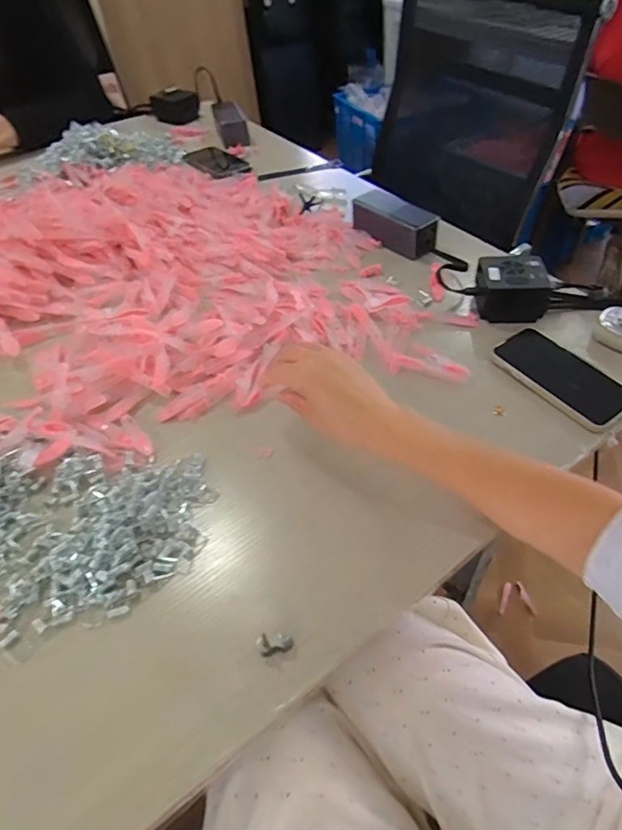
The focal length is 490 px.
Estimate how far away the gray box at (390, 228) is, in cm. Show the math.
Endpoints: (352, 203), (435, 243)
Physical size ≈ 13.5 cm
Apparent size = √((435 - 352)² + (243 - 203)²) = 92 px
Depth = focal length × physical size / apparent size = 490 × 13.5 / 92 = 71.9 cm
